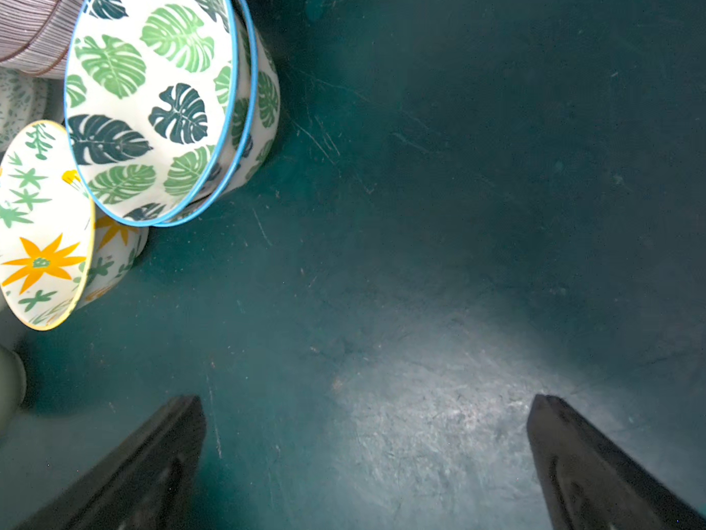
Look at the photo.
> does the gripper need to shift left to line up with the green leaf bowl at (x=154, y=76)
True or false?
true
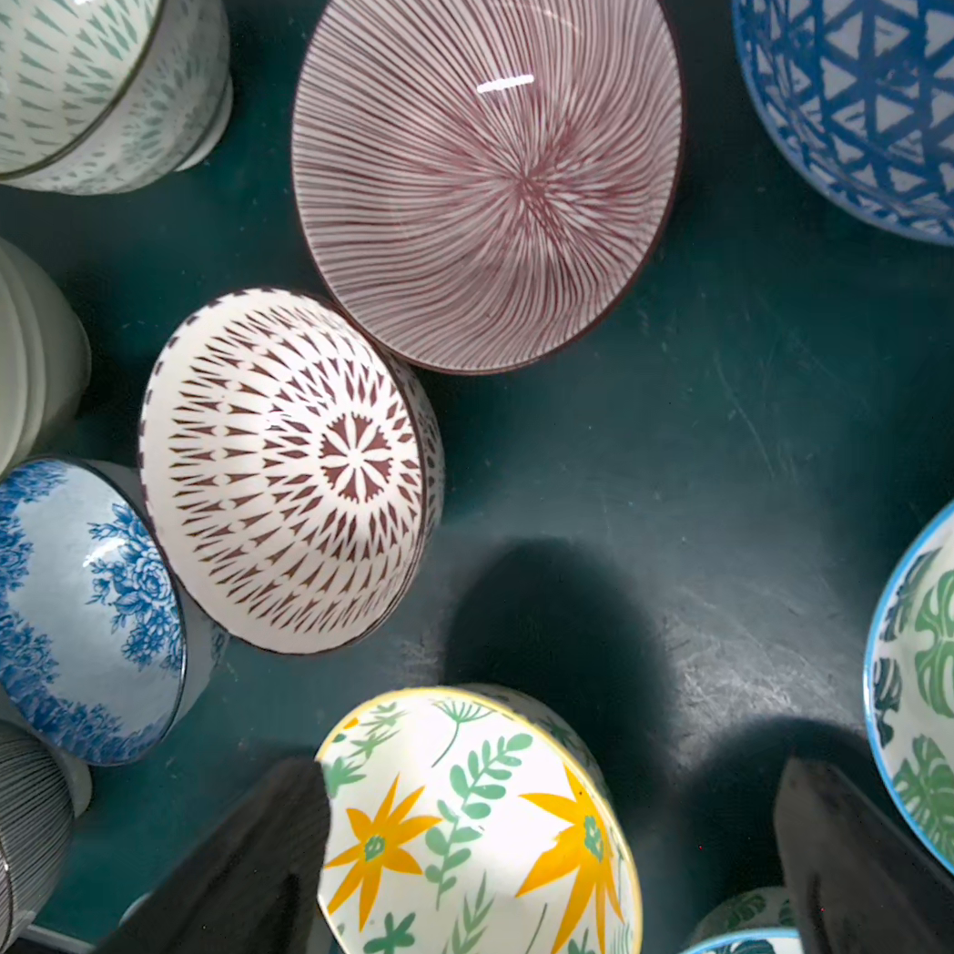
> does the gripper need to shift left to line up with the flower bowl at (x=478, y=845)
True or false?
true
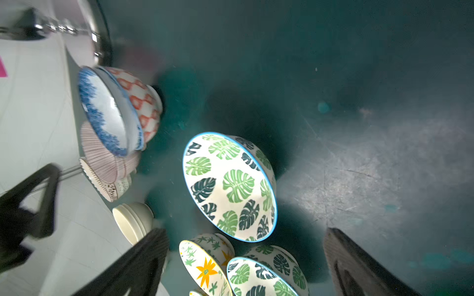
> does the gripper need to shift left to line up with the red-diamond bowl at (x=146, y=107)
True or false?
true
